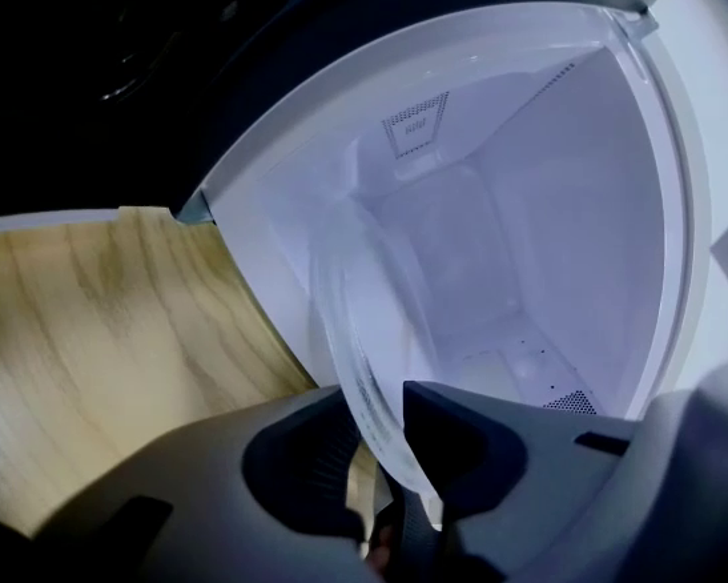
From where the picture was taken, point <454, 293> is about 32.9 cm away.
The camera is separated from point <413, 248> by 31.8 cm.
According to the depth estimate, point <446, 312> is 34.3 cm from the camera.
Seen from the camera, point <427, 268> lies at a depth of 32.6 cm.
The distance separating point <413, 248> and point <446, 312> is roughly 13.1 cm.
